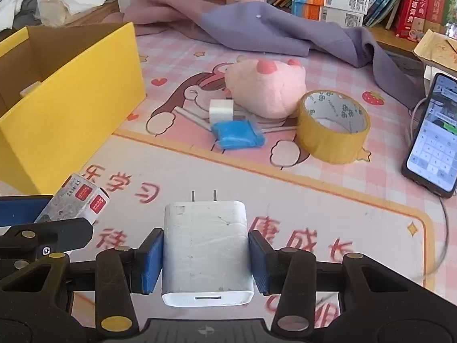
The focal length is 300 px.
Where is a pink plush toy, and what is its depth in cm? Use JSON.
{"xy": [264, 86], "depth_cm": 31.9}
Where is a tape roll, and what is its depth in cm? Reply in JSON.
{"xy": [322, 108], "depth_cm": 35.8}
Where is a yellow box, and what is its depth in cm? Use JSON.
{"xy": [41, 137], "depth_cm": 26.0}
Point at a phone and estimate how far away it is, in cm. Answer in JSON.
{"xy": [434, 163], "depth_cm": 27.5}
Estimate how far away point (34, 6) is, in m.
0.69
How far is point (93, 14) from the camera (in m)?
0.63
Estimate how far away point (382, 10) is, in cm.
48.0
